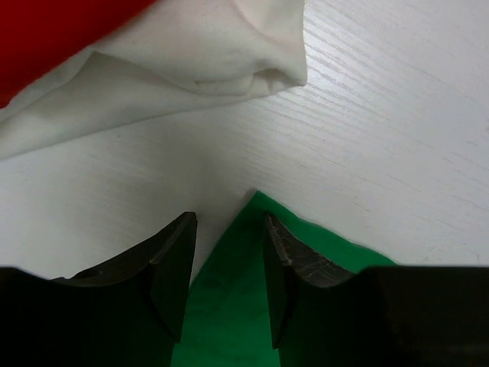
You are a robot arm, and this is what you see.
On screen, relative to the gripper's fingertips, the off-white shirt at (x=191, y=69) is higher.
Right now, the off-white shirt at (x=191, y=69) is 7.7 cm from the gripper tips.
